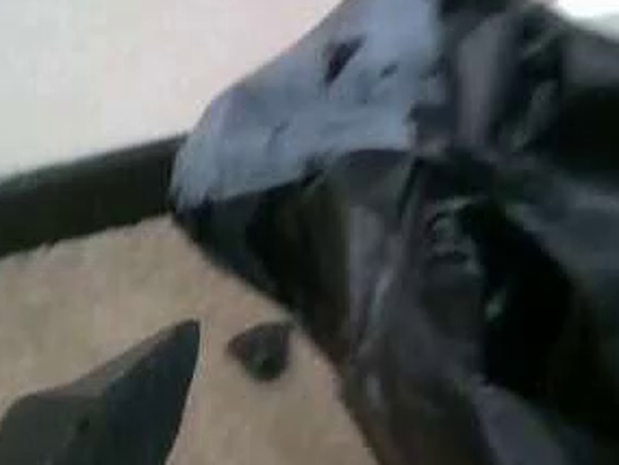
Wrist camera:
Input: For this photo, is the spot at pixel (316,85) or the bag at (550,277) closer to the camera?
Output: bag at (550,277)
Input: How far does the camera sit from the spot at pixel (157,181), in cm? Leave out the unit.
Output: 56.7
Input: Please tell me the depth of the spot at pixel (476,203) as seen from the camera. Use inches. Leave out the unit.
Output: 7.6
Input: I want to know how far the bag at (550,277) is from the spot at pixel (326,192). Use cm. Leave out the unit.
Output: 7.5
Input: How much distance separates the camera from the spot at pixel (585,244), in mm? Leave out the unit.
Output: 185
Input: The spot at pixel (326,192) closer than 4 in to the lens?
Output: no
